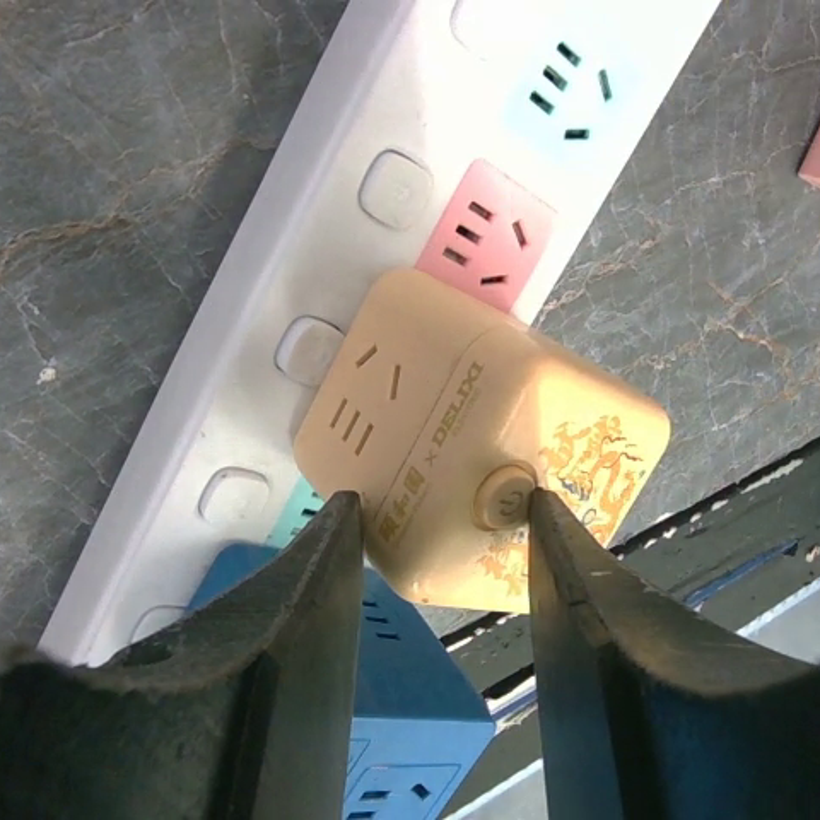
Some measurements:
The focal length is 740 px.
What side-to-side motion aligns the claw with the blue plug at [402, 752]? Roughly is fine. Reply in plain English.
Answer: About 10 mm to the left.
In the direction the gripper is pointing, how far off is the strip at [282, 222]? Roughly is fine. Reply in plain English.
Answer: 51 mm.
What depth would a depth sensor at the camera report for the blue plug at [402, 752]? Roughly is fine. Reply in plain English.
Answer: The blue plug at [402, 752] sits about 164 mm away.
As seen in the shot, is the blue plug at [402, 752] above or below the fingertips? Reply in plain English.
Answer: In the shot, the blue plug at [402, 752] is below the fingertips.
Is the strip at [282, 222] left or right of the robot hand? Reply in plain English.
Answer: Confirmed: left.
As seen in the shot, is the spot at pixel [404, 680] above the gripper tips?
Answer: No.
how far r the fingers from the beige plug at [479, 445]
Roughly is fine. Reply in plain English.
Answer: Roughly 20 mm.
